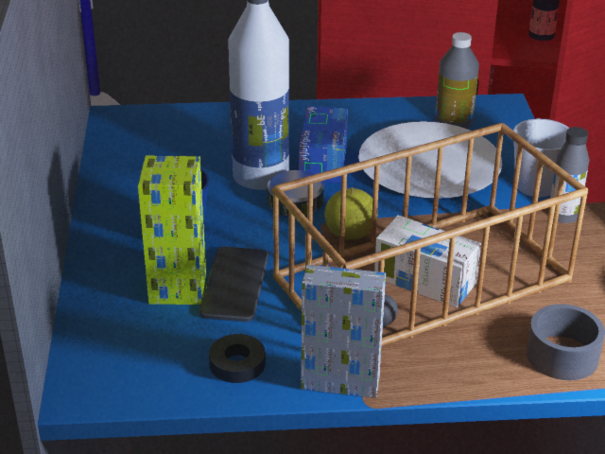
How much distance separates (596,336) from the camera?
144.7 centimetres

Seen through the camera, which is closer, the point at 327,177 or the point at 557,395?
the point at 557,395

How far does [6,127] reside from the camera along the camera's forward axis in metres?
1.235

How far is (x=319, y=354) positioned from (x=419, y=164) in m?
0.544

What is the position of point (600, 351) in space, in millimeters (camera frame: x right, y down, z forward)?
(372, 155, 1431)

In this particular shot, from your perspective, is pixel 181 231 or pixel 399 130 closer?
pixel 181 231

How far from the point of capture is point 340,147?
68.80 inches

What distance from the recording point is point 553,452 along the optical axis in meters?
2.600

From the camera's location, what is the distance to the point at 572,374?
142.2 centimetres

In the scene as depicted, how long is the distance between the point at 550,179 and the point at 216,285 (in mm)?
544

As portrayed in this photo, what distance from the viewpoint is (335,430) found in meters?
2.651

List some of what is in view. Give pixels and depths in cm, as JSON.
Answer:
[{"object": "plate", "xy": [427, 160], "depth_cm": 183.6}, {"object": "bottle", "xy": [575, 166], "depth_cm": 164.5}]

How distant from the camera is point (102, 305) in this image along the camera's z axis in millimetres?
1543

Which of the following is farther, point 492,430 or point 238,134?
point 492,430

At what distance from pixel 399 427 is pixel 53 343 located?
1338 millimetres

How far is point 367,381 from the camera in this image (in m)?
1.387

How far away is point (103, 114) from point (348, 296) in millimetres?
797

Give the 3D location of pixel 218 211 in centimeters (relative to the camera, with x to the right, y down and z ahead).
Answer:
(-12.6, -2.3, 172.3)
